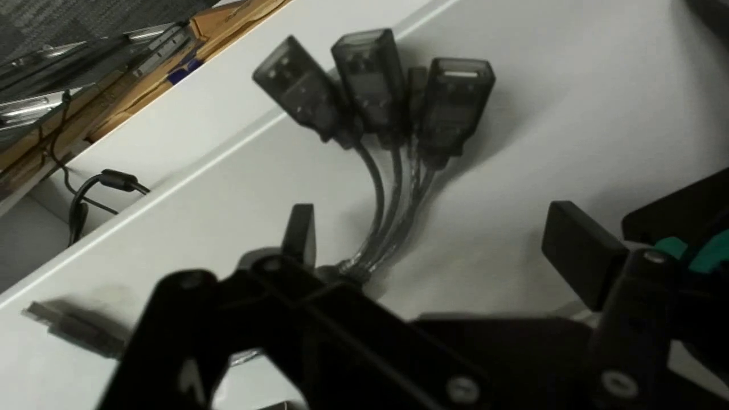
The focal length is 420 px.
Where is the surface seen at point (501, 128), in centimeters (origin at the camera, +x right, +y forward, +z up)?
(5.6, 17.4, 3.2)

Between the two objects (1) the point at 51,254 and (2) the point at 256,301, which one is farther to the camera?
(1) the point at 51,254

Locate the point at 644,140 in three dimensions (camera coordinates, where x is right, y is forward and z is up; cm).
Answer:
(12.3, 18.5, 2.9)

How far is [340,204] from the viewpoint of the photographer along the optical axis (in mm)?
182

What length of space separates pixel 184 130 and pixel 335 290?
1.412ft

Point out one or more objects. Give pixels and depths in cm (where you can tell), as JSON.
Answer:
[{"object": "white shelf", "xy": [569, 114], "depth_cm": 17.4}, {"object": "cable", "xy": [372, 250]}]

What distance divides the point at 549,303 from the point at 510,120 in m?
0.116

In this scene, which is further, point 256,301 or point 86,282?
point 86,282

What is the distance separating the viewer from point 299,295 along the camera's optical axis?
99 millimetres

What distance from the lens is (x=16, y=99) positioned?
2.025 ft

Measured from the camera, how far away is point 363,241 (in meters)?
0.195

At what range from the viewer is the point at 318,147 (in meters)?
0.166

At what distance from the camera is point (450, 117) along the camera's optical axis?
0.460 feet

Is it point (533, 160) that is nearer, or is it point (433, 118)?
point (433, 118)

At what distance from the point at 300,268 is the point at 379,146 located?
0.071m

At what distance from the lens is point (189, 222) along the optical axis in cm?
17.7

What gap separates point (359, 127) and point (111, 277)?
0.128 meters

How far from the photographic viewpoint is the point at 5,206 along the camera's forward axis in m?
0.413
